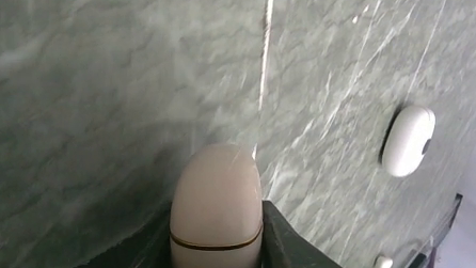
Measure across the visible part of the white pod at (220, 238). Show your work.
True size: about 2.1 cm
Opposite edges: (171, 238), (260, 238)
Apparent size = 260 - 171 = 89 px
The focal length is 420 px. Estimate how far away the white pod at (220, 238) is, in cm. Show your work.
Distance = focal length * true size / apparent size = 420 * 2.1 / 89 = 9.9 cm
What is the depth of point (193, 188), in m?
0.097
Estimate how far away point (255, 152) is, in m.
0.176
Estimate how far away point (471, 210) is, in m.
0.756
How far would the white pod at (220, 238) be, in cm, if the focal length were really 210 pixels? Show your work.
Distance = focal length * true size / apparent size = 210 * 2.1 / 89 = 5.0 cm
